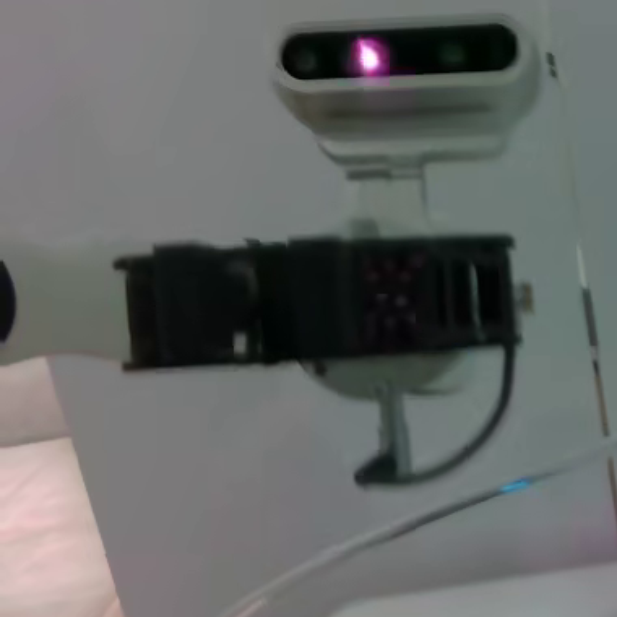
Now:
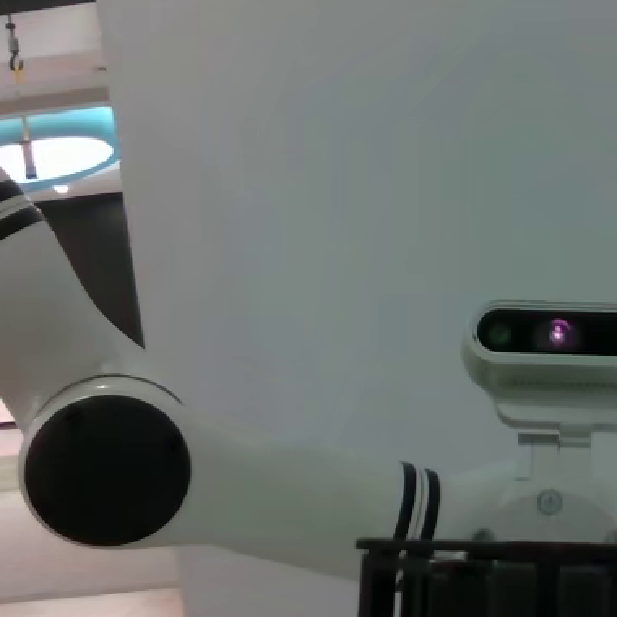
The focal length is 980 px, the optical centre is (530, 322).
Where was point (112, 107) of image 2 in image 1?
out of view
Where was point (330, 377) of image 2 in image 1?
[195, 202]
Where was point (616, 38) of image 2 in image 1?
out of view
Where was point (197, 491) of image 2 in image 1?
[26, 313]
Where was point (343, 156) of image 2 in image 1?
out of view
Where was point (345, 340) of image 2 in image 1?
[206, 161]
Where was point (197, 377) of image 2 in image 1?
[49, 208]
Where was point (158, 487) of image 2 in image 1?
out of view
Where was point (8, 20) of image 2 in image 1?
out of view
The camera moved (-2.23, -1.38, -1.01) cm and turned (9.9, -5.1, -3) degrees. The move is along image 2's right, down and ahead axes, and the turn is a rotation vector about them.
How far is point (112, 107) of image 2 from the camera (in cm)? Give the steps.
Match in image 1: out of view, so can't triangulate
Depth by eye ≈ 72.0 cm
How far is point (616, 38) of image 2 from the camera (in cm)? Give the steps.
Match in image 1: out of view, so can't triangulate
Depth by eye ≈ 69.6 cm
